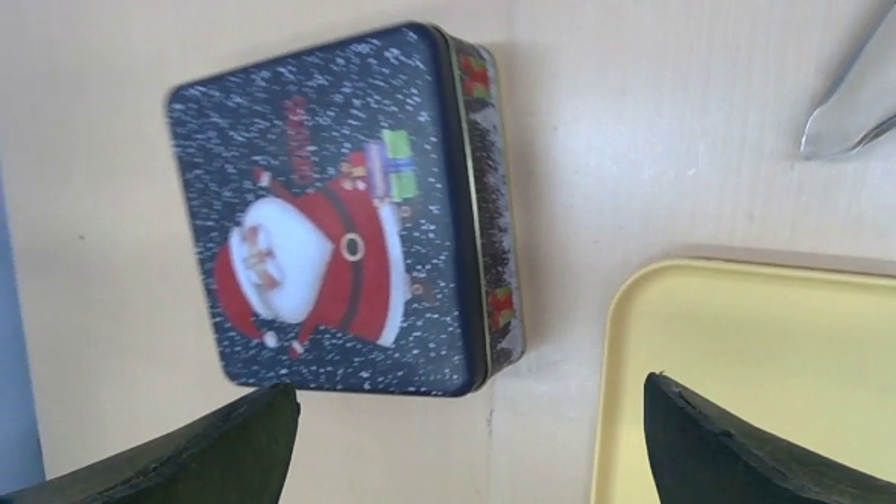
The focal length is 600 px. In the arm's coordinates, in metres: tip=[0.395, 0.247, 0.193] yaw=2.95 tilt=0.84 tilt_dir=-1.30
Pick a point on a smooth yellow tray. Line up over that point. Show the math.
Smooth yellow tray: at (852, 365)
Spot straight below the gripper: (632, 309)
Gap right in the image ~ 0.095 m
Gap up in the image ~ -0.021 m
Image right, in the arm's axes = (cos(yaw), sin(yaw)) = (cos(2.95), sin(2.95)) = (-0.982, 0.190)
Image up, in the arm's axes = (-sin(yaw), cos(yaw)) = (-0.190, -0.982)
Move = gap right * image right + gap up * image up = 0.095 * (-0.982, 0.190) + (-0.021) * (-0.190, -0.982) = (-0.089, 0.039) m
Target = tip + move = (0.395, 0.247) + (-0.089, 0.039) = (0.306, 0.286) m
Distance to move = sqrt((-0.089)**2 + 0.039**2) = 0.097 m
Lined up before moving (within 0.02 m)? 0.097 >= 0.02, so no
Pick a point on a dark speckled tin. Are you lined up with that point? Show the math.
Dark speckled tin: at (342, 166)
Spot straight below the gripper: (632, 309)
Gap right in the image ~ -0.120 m
Gap up in the image ~ 0.069 m
Image right, in the arm's axes = (cos(yaw), sin(yaw)) = (cos(2.95), sin(2.95)) = (-0.982, 0.190)
Image up, in the arm's axes = (-sin(yaw), cos(yaw)) = (-0.190, -0.982)
Move = gap right * image right + gap up * image up = -0.120 * (-0.982, 0.190) + 0.069 * (-0.190, -0.982) = (0.105, -0.091) m
Target = tip + move = (0.395, 0.247) + (0.105, -0.091) = (0.500, 0.156) m
Distance to move = sqrt(0.105**2 + (-0.091)**2) = 0.139 m
Lined up (within 0.02 m)? 0.139 >= 0.02, so no
